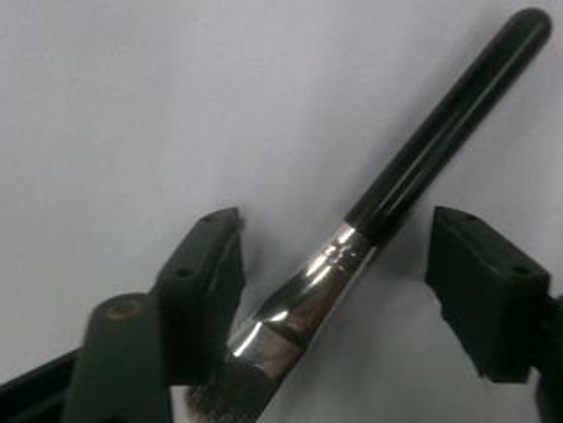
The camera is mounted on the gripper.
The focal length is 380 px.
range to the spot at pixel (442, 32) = 4.1 in
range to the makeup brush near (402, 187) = 3.8 in
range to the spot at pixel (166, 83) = 4.3 in
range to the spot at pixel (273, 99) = 4.3 in
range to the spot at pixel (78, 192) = 4.4 in
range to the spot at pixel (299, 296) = 3.9 in
